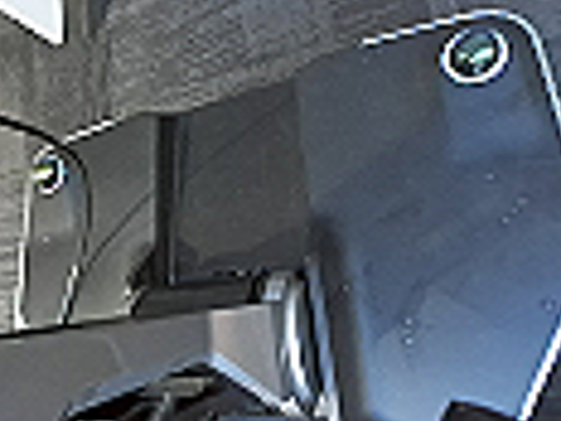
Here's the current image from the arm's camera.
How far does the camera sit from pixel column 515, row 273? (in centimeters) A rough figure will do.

38 cm

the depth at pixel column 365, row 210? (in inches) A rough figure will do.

17 in

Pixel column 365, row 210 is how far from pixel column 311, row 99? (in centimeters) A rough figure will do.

14 cm

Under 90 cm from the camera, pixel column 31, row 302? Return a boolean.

True

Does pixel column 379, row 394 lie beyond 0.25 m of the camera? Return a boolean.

True

